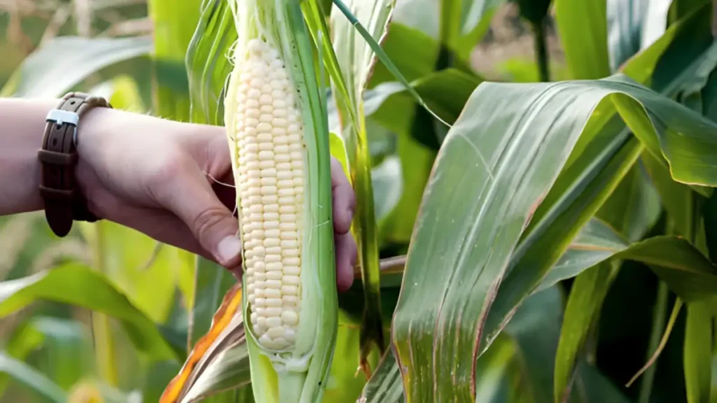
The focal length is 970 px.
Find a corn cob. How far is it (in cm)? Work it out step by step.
Position in the image: (271, 194)
Edge pixels: (262, 40), (277, 346)
Span in pixels = sqrt((277 - 262)^2 + (346 - 40)^2) = 306 px
Actual span: about 14.8 cm
Distance from the camera = focal length * actual span / span in pixels = 970 * 14.8 / 306 = 46.9 cm
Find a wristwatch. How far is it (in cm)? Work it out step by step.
Position in the image: (64, 163)
Edge pixels: (59, 236), (70, 92)
Span in pixels = sqrt((70 - 59)^2 + (236 - 92)^2) = 144 px
Actual span: about 9.2 cm
Distance from the camera = focal length * actual span / span in pixels = 970 * 9.2 / 144 = 62.0 cm
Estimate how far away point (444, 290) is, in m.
0.441
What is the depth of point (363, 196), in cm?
55.8
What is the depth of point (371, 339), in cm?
57.9
